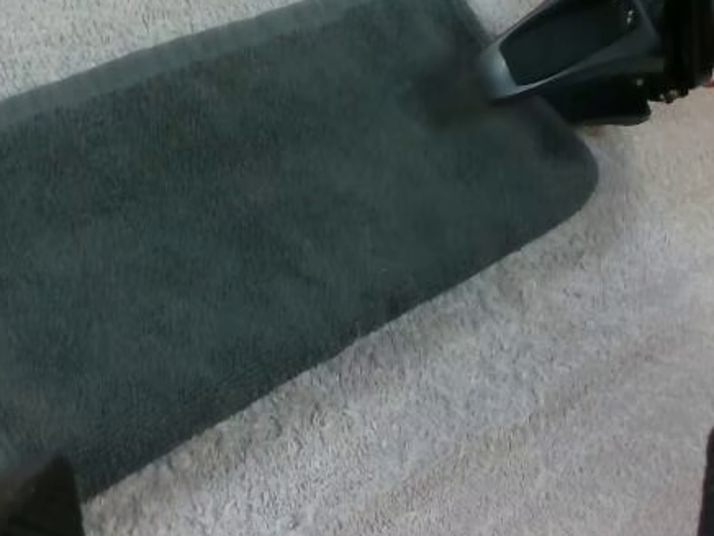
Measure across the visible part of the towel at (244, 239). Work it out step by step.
Actual size ≈ 14.3 cm
Edges: (148, 50), (310, 367)
Size in pixels = √((310 - 148)² + (367 - 50)²) = 356 px
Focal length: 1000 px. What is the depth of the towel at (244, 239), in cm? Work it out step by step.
Depth = focal length · actual size / size in pixels = 1000 · 14.3 / 356 = 40.2 cm
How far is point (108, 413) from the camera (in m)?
0.337
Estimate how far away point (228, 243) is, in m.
0.385
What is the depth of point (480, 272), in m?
0.436
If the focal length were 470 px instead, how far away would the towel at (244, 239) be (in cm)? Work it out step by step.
Depth = focal length · actual size / size in pixels = 470 · 14.3 / 356 = 18.9 cm
